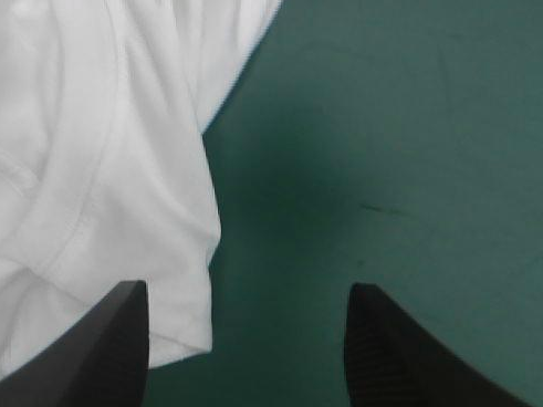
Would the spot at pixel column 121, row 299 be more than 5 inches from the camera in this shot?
No
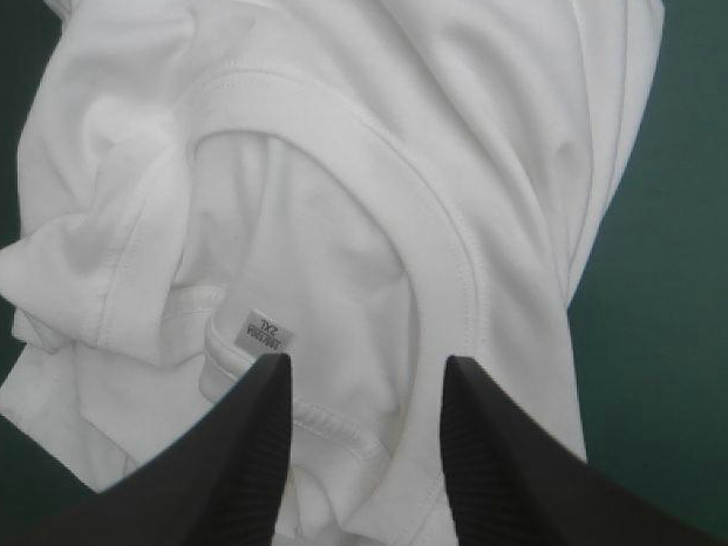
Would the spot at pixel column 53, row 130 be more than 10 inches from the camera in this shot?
No
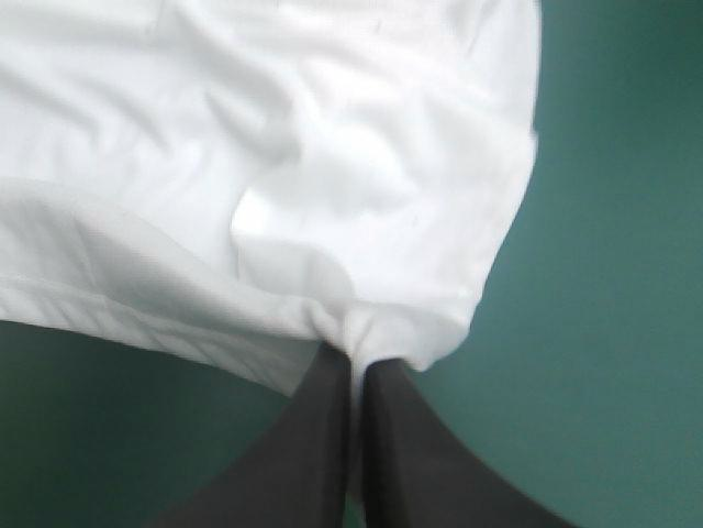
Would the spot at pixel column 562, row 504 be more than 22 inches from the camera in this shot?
No
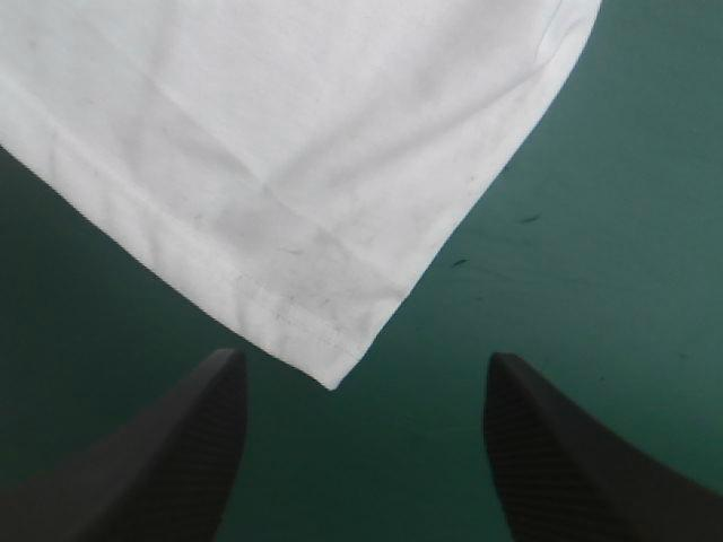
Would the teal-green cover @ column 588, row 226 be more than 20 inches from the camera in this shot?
No
